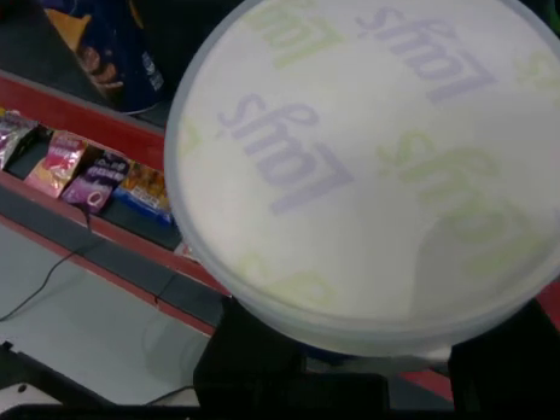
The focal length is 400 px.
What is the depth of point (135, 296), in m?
1.20
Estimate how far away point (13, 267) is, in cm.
132.2
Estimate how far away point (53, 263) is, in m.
1.31
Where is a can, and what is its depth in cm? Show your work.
Position in the image: (89, 10)
Endpoints: (77, 55), (137, 17)
Size in the image = √((137 − 77)² + (55 − 17)²) = 71 px
Actual size ≈ 5.6 cm
Distance from the camera = focal length × actual size / size in the image = 400 × 5.6 / 71 = 31.5 cm
